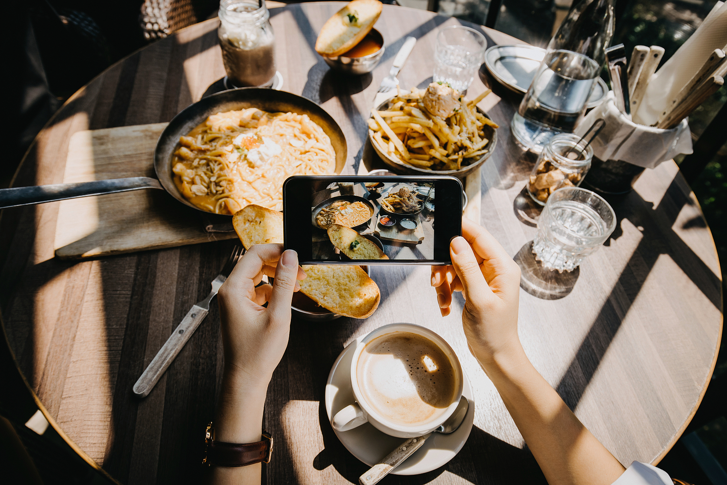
**How far away from the viewer does the fork at pixel (182, 331) sit?
(A) 16.3 inches (B) 32.2 inches**
(A)

**How far away from the viewer does the spot at (501, 76) sit?
(A) 68.3 inches (B) 107.3 inches (C) 27.7 inches (D) 43.5 inches**
(C)

**How far away from the viewer does the coffee cup at pixel (402, 382) sit?
(A) 14.3 inches (B) 7.0 inches**
(A)

